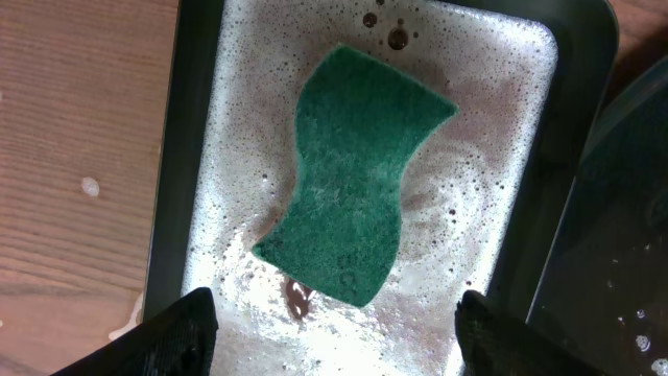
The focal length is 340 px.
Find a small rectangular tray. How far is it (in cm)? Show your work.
Pixel: (221, 267)
Endpoints: (159, 186), (568, 186)
Apparent size = 568 − 159 = 409 px
Actual size ≈ 21.3 cm
Depth = focal length × actual size ÷ apparent size = 340 × 21.3 ÷ 409 = 17.7 cm
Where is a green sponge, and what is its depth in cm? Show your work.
Pixel: (370, 114)
Endpoints: (303, 284), (393, 69)
Apparent size = √((393 − 303)² + (284 − 69)²) = 233 px
Actual size ≈ 11.2 cm
Depth = focal length × actual size ÷ apparent size = 340 × 11.2 ÷ 233 = 16.3 cm
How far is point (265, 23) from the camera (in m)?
0.173
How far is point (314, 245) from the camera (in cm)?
16.8
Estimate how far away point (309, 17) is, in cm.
17.2
